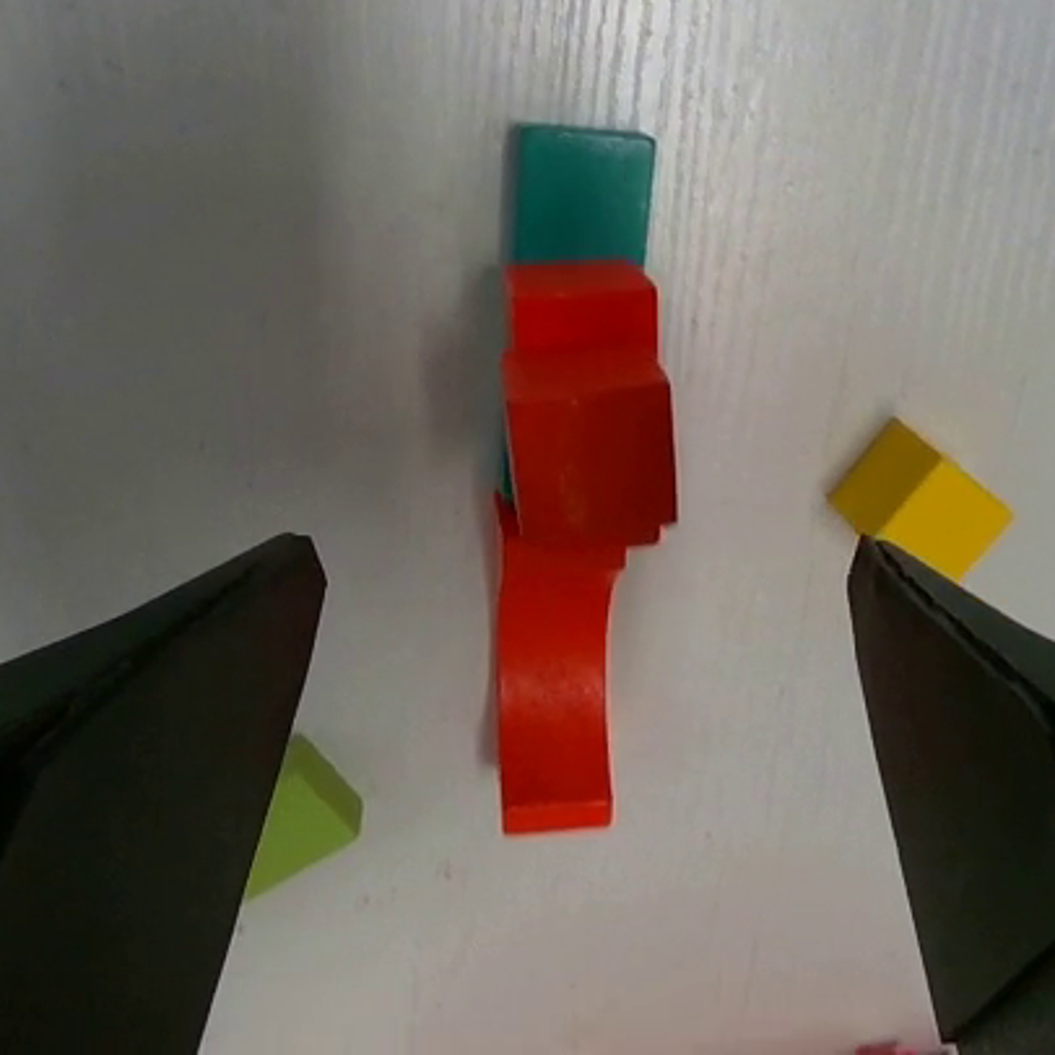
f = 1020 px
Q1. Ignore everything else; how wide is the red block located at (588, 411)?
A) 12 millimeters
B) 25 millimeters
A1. B

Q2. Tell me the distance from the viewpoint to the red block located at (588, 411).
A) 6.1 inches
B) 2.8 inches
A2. A

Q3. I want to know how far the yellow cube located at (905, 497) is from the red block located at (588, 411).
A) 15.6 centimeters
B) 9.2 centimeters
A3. B

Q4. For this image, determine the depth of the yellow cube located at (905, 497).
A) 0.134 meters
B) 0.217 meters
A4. B

